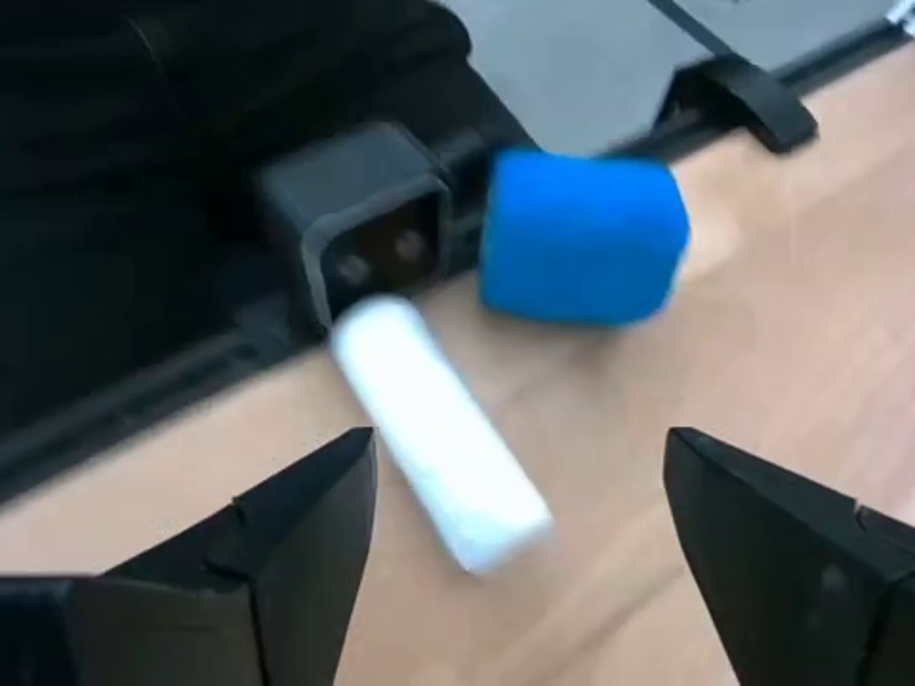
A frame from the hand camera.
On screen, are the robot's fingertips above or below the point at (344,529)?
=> In the camera image, the robot's fingertips are above the point at (344,529).
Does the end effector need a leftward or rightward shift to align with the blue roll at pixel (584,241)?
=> I'd say right.
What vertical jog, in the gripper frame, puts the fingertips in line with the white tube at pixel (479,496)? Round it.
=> It's 0.03 m down.
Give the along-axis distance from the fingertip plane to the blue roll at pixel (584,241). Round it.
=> 0.08 m or so.
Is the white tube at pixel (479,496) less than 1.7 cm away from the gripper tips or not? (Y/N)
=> N
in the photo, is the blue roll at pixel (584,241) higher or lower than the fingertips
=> In the photo, the blue roll at pixel (584,241) appears higher than the fingertips.
